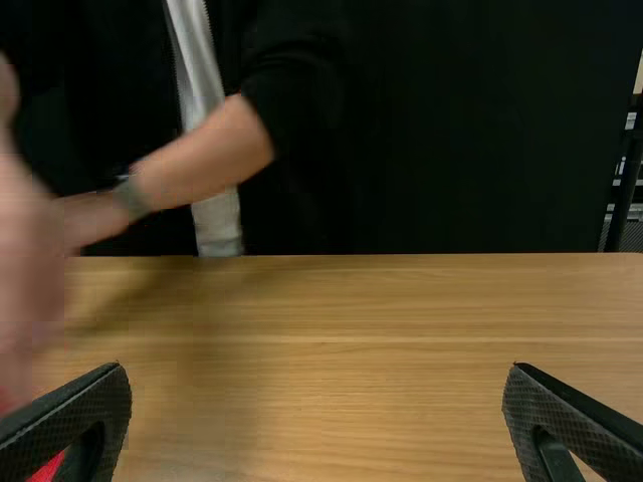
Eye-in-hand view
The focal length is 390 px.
Q1. Depth of the point at (276, 309) from the viewer (millimeters)? Roughly is fine.
A1. 495

Q2. Give me the depth of the point at (254, 383). Report lengths in millimeters. Roughly is fine.
A2. 372

Q3. Tell me the distance between the camera and the point at (315, 257). Report lengths in millimeters. Roughly is fine.
A3. 638

Q4. What's the camera's distance to the point at (114, 42) (millimeters)? Roughly is fine.
A4. 544

Q5. How far does the camera sit from the point at (92, 293) (millimeters)? Roughly is fine.
A5. 554

